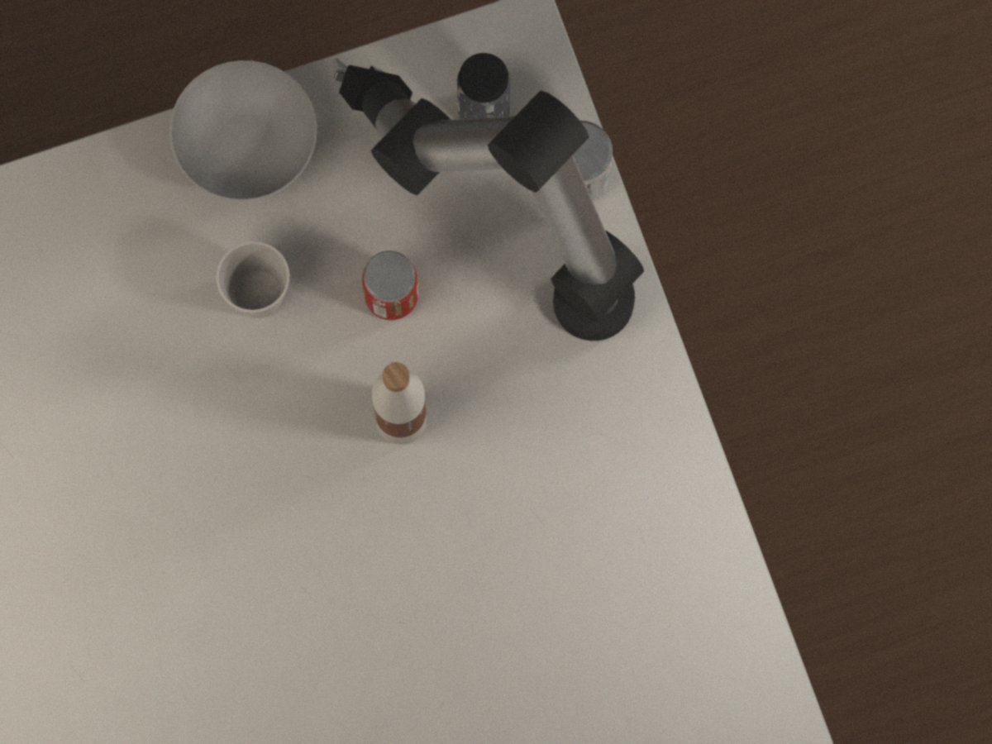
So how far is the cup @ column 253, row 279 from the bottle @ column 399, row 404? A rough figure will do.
It's about 0.3 m.
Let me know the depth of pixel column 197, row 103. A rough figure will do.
That's 3.6 m.
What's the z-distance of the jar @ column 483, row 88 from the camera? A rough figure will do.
Looks like 3.5 m.
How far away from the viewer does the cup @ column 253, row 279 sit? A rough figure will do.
Estimated at 3.6 m.
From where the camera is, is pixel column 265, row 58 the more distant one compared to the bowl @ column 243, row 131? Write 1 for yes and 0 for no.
1
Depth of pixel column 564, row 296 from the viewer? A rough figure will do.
The depth is 3.5 m.
